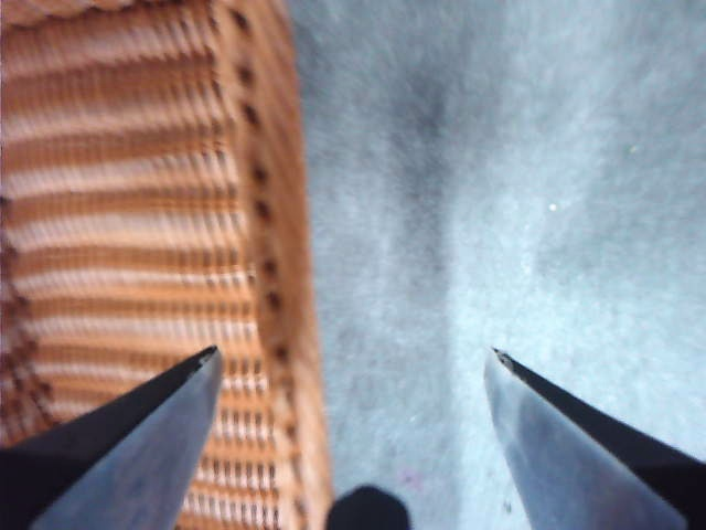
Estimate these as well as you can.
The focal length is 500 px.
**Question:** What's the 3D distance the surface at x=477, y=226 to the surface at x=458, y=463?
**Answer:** Close to 89 millimetres.

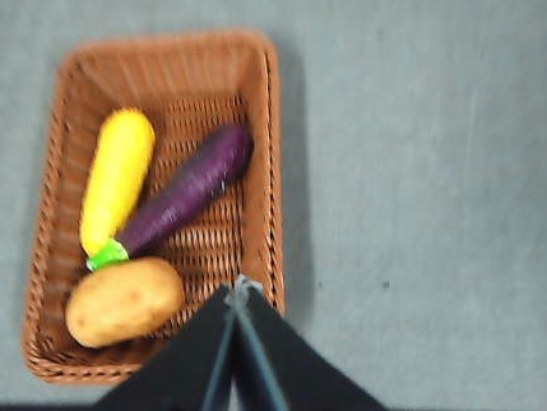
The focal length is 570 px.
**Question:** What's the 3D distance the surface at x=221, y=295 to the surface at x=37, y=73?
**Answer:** Close to 514 millimetres.

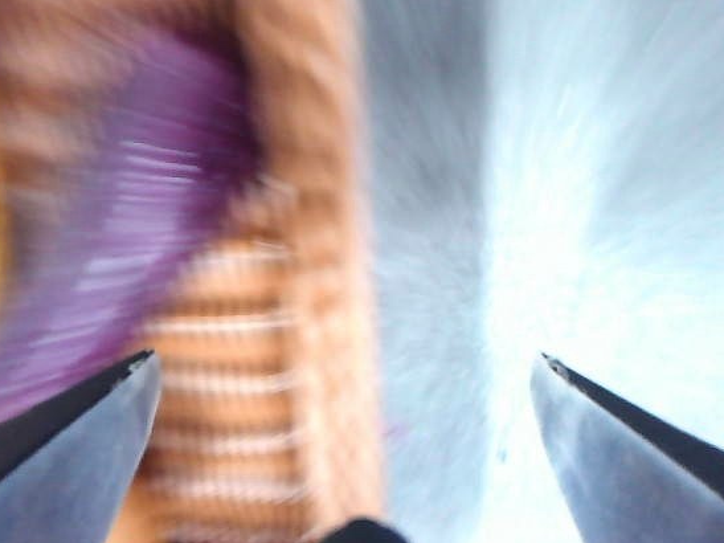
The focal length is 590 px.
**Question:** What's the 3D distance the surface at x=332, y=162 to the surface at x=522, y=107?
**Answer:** Close to 53 millimetres.

